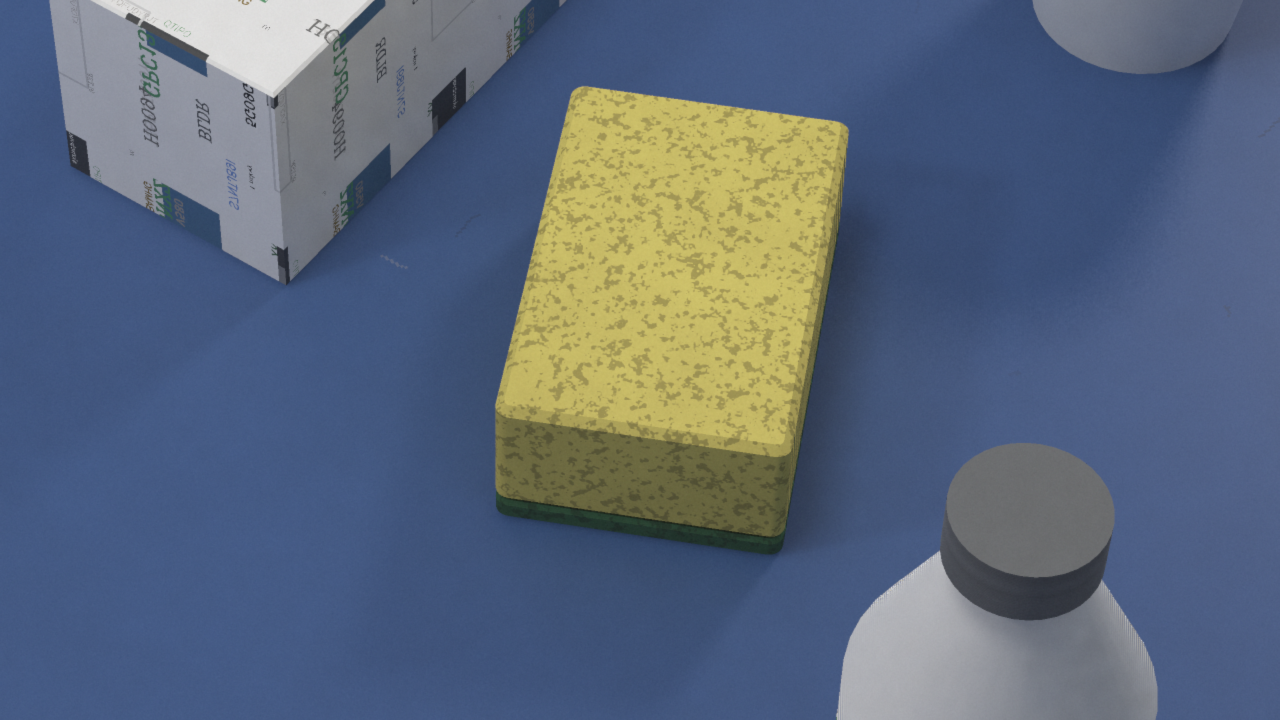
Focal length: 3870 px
Estimate depth: pixel (673, 258).
0.909 meters

What is the depth value of the sponge @ (671, 321)?
0.896 meters

Let me know the depth of pixel (70, 372).
0.933 meters

In this picture, how far from the camera is pixel (251, 167)?
0.925 meters

How far away from the viewer does pixel (721, 336) sit?
0.894 meters

how about pixel (30, 610), is it farther than 0.5 meters from the camera
yes

Checking: how far is pixel (636, 391) from my camera right now?
0.883 meters

